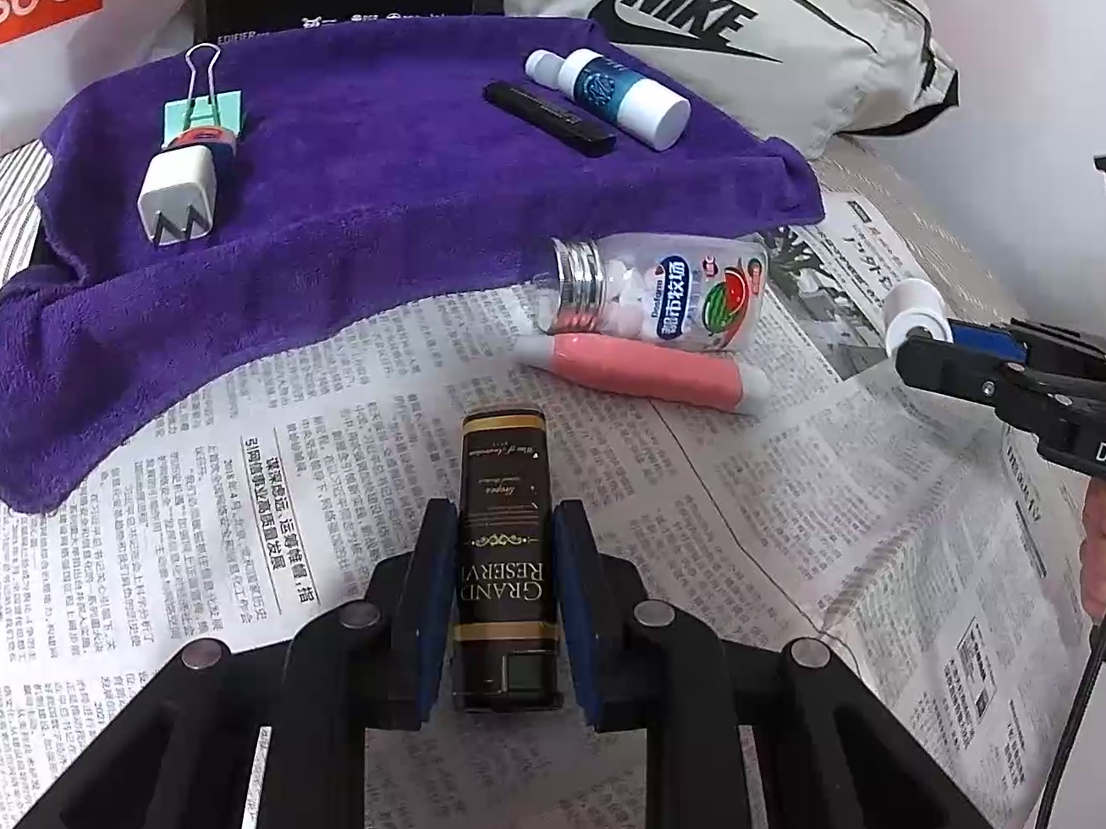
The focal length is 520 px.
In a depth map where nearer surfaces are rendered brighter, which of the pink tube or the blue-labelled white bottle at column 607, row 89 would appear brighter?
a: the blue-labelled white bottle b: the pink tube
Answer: b
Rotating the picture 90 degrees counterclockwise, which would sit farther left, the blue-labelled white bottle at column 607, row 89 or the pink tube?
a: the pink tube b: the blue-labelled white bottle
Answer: b
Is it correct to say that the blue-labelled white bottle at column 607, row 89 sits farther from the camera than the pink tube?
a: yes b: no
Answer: a
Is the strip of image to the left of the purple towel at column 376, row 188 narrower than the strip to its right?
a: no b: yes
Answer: b
